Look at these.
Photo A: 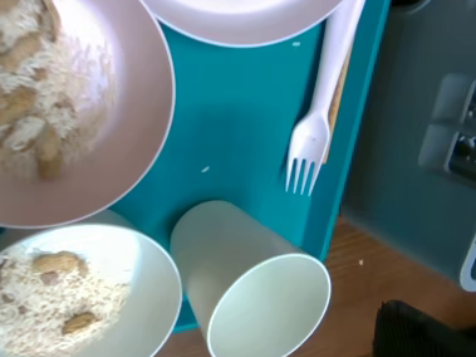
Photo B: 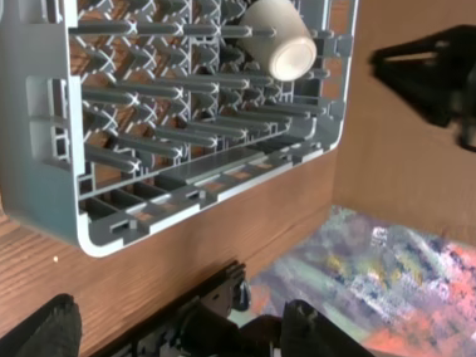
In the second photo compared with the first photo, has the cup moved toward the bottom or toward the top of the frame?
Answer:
toward the top
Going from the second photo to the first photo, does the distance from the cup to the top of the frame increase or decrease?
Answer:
increase
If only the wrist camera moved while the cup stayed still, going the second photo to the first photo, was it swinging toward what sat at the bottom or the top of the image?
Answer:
the top
